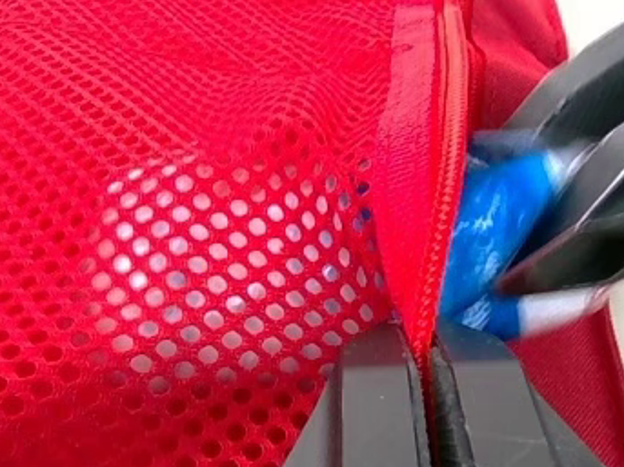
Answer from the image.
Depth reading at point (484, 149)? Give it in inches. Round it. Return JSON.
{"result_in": 5}
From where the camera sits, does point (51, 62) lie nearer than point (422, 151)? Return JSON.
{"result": false}
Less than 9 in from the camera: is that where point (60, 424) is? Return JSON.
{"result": true}
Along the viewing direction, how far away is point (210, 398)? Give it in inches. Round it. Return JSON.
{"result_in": 4}
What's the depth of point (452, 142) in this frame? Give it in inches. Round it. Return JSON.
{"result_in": 4}
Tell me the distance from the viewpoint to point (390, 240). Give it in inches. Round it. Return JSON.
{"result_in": 4}
